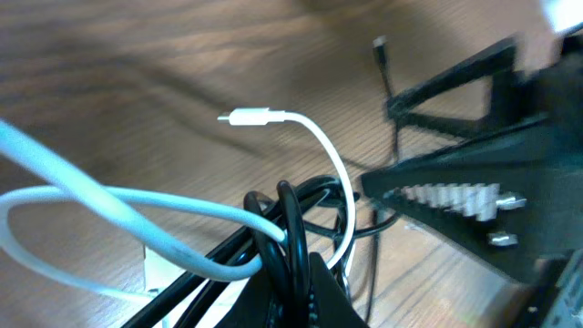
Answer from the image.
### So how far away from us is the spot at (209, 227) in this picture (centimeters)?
21.1 centimeters.

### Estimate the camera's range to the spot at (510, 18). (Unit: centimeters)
44.3 centimeters.

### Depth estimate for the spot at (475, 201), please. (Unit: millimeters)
109 millimeters.

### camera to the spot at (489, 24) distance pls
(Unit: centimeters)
41.5 centimeters.

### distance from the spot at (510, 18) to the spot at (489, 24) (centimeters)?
6.1 centimeters.

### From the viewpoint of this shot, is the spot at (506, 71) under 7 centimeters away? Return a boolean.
False

